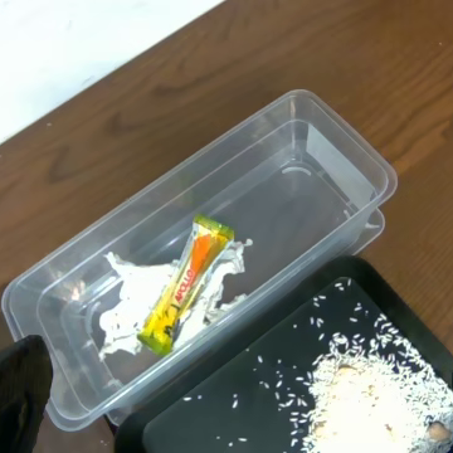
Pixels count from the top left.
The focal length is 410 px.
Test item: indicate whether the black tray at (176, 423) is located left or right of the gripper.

left

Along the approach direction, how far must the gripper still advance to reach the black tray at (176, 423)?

189 millimetres

